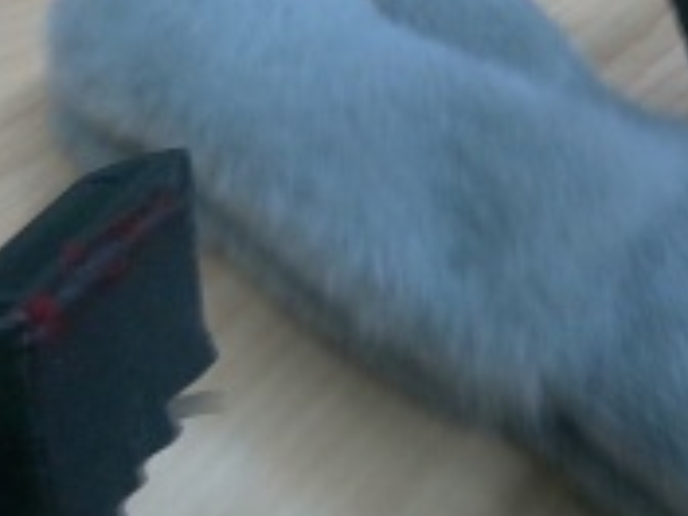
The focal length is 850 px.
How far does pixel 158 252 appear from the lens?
9.0 centimetres

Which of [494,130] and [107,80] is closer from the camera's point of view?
[494,130]

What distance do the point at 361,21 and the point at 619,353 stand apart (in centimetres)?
9.4

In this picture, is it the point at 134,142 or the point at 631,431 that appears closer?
the point at 631,431

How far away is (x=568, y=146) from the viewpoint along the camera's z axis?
6.67 inches

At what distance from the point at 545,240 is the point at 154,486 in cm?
9.6

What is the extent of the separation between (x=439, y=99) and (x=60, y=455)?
0.394ft

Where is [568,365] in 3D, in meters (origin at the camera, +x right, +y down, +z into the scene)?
(0.043, 0.020, 0.159)

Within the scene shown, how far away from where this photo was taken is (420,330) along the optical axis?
0.171 m

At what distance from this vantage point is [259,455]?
0.634 feet

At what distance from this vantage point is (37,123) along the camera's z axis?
254mm

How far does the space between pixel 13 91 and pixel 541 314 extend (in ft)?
0.588

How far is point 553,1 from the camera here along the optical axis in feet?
1.054

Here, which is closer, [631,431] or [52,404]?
[52,404]

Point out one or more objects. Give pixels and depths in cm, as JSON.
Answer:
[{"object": "mitten", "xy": [471, 236], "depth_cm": 16.9}]

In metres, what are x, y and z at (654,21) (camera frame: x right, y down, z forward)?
(0.124, -0.094, 0.320)

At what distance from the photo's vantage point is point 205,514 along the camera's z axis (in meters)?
0.184

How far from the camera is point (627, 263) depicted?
16.0cm
